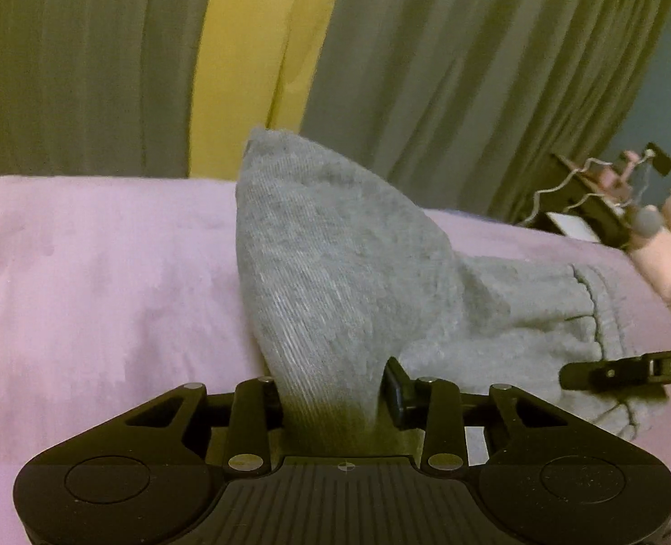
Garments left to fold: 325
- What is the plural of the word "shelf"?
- Shelves.
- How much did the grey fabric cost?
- Can't tell from the photo.
- distance from camera to point <611, 257>? (in cm)
- 58.2 cm
- I need the actual distance from the pink blanket at <95, 278> to point <454, 205>, not the on-screen one. (in cm)
- 130.6 cm
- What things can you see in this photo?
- There is a grey cloth, a pinkish surface, black grippers, grey and yellow curtains, and some white cables in the background.
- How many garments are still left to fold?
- There are 325 garments left to fold.
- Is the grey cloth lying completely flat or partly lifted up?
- It is partly lifted up.
